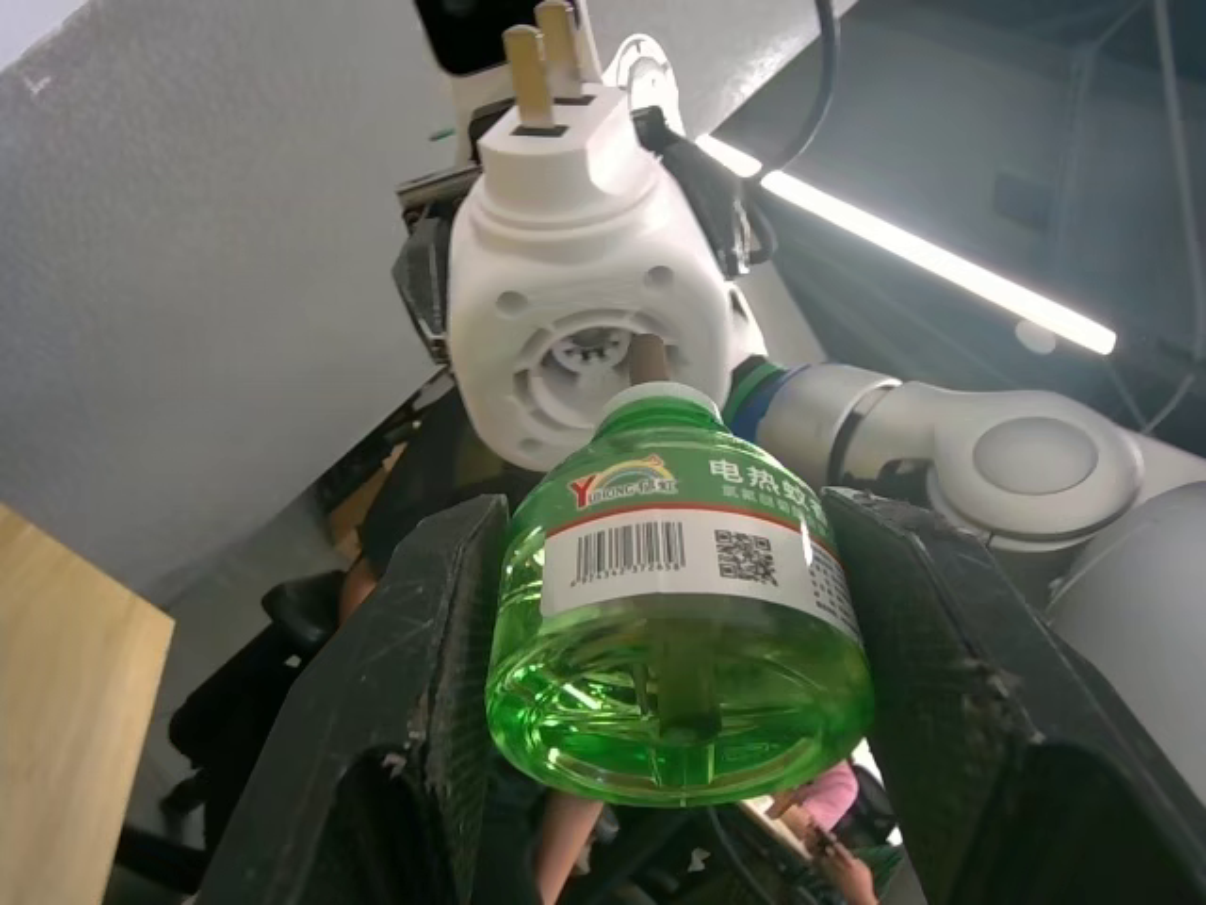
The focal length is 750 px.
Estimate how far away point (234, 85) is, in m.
0.57
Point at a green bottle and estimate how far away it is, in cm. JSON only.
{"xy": [675, 664], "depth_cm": 7.7}
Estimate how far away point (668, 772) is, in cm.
9.0
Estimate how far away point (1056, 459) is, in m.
0.25
